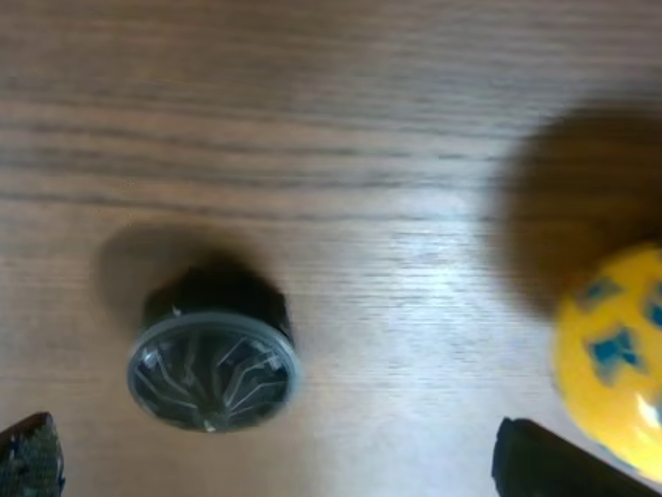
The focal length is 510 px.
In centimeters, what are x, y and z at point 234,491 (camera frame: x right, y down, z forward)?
(-4.4, 11.1, 22.7)

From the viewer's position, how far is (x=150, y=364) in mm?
137

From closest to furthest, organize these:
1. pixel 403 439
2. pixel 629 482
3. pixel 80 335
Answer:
pixel 629 482, pixel 80 335, pixel 403 439

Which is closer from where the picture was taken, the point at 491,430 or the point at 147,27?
the point at 147,27

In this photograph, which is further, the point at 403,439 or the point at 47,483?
the point at 403,439

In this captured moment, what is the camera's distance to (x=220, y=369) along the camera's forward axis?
137 mm

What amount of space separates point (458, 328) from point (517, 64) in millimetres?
89

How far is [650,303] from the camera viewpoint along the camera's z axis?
133 millimetres

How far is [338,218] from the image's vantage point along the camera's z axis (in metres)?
0.147

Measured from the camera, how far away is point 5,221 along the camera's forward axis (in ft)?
0.438

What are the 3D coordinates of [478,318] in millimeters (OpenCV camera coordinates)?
(50, 24, 177)

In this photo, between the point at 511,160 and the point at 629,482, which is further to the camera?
the point at 511,160

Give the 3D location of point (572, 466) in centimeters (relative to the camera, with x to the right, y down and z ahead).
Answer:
(3.5, 3.1, 7.6)

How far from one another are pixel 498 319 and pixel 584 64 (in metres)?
0.085

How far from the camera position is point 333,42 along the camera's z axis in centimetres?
11.8

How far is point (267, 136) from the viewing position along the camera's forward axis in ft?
0.424

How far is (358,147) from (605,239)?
8.5 cm

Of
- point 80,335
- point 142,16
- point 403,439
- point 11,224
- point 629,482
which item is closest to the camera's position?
point 629,482

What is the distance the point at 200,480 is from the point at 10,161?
160 millimetres

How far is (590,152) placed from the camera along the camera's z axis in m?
0.144

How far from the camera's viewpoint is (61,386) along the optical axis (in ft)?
0.572

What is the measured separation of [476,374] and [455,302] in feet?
0.131
